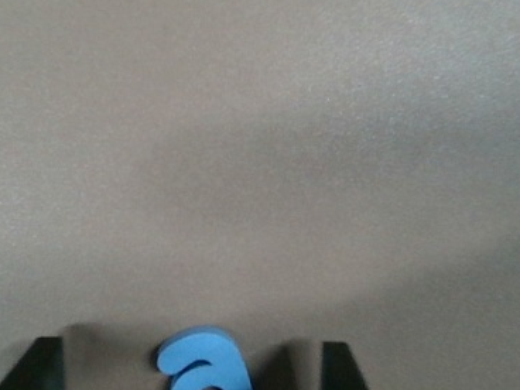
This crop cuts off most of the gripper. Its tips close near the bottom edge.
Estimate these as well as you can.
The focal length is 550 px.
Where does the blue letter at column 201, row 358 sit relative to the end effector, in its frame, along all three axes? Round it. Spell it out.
Right: zero centimetres, up: one centimetre and back: one centimetre
